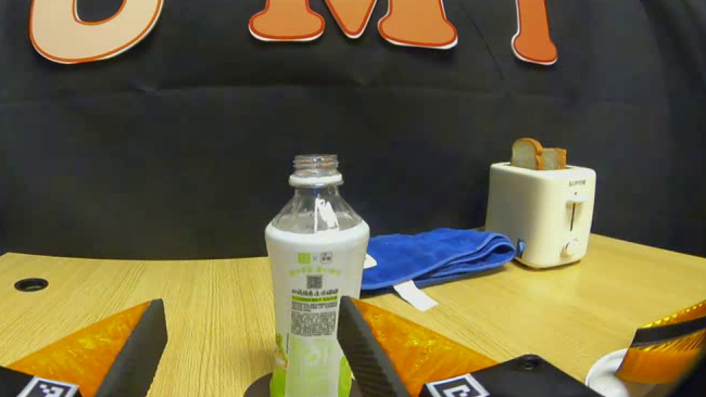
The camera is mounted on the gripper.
In this photo, does point 217,117 lie less than 0.5 m from the point the shot was taken from?
Yes

What's the depth to point 444,139?
0.500 m

Length of the straight line joining point 217,117 and point 163,191?
0.127 m

Point 196,162 to point 444,139, how far?
0.351 m

Point 317,228 and point 482,77: which of them is farther from the lens?
Point 482,77

How far does point 196,162 lie from the point of view of this shot?
0.387 m

Give me the depth of point 163,191.
0.383 m

